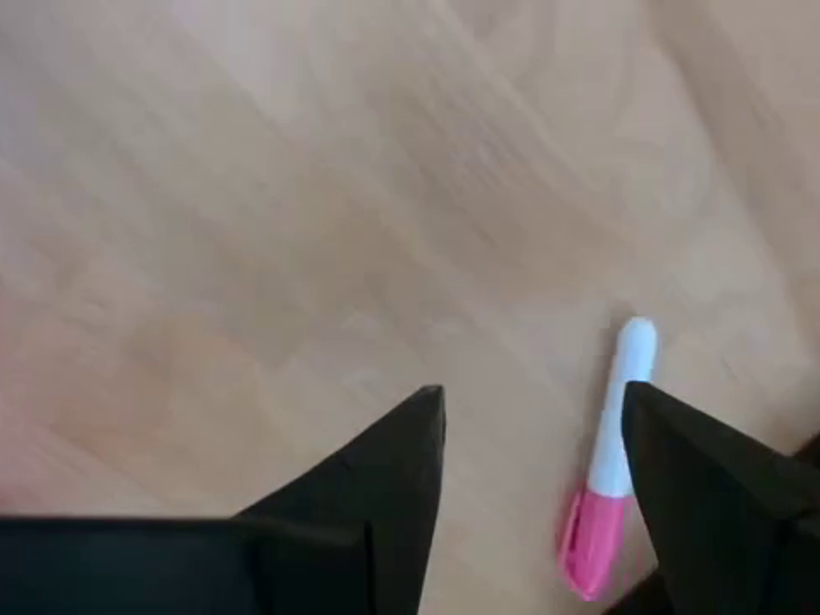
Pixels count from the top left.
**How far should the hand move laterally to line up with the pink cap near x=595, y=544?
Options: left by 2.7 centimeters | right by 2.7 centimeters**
right by 2.7 centimeters

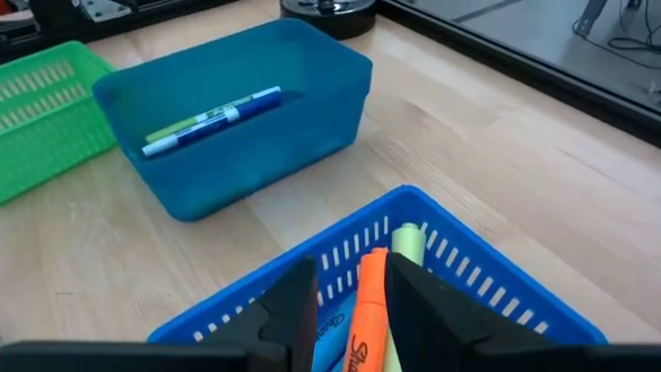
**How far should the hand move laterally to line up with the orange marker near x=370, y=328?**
right by 1.6 centimeters

